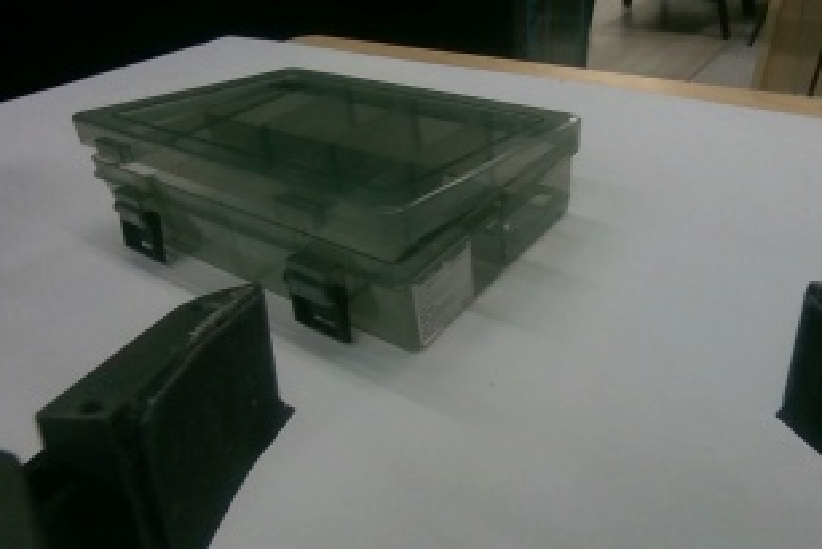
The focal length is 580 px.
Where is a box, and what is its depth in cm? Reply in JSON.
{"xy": [416, 223], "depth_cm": 20.3}
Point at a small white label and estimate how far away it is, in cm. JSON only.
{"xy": [445, 290], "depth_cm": 21.6}
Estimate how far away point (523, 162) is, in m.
0.240
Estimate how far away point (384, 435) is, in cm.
18.9
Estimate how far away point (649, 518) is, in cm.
16.2
